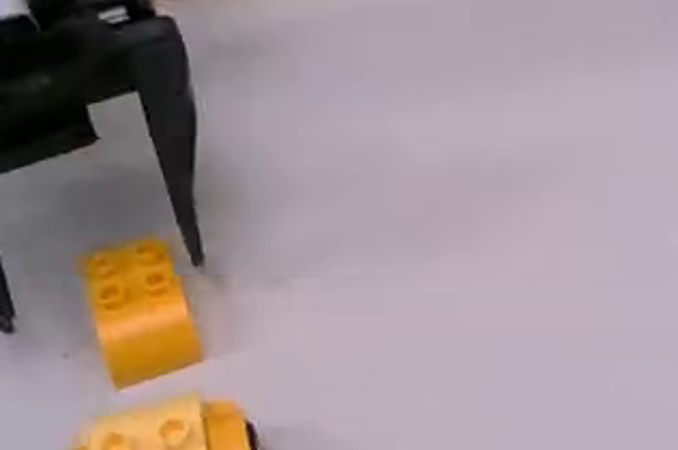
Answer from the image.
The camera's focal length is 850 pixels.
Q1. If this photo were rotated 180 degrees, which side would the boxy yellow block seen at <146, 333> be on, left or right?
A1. Right.

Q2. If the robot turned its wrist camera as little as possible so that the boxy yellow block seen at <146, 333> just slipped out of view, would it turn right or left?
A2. Right.

